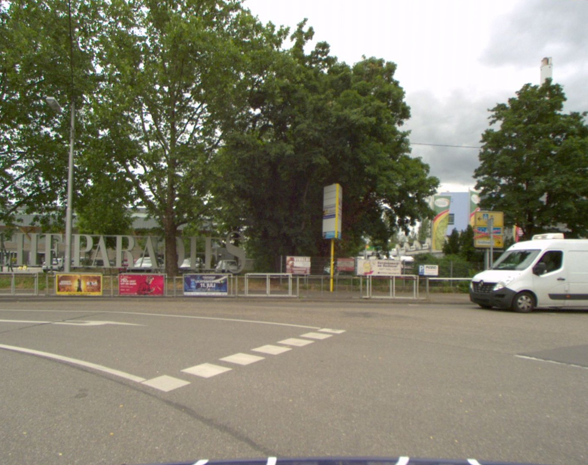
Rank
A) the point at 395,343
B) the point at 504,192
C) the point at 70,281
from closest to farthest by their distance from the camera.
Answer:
1. the point at 395,343
2. the point at 70,281
3. the point at 504,192

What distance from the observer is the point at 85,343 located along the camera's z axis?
22.8 ft

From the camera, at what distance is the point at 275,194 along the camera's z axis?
764 inches

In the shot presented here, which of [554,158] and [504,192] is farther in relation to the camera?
[504,192]

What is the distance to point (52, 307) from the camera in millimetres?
12915

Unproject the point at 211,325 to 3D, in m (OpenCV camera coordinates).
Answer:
(-2.04, 2.27, 9.23)

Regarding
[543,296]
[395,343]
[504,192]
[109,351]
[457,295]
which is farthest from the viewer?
[504,192]

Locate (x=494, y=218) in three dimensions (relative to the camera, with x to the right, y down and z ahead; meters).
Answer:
(9.75, -0.60, 19.85)

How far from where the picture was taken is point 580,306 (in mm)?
12325

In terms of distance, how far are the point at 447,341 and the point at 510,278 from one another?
6391 mm

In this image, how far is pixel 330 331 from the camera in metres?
8.75

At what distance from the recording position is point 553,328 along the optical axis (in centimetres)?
988

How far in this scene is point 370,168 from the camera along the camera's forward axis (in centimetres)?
1837

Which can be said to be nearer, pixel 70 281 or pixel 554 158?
pixel 70 281

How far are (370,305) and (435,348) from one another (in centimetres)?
797

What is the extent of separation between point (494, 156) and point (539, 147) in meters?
2.22

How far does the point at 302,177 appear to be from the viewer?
1912 centimetres

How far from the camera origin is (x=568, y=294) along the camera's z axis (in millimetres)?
12286

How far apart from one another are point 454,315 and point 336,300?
5155 millimetres

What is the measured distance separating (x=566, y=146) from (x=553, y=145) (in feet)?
4.41

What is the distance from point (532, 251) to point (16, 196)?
995 inches

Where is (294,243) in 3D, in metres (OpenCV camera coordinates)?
(-0.06, 0.60, 19.93)
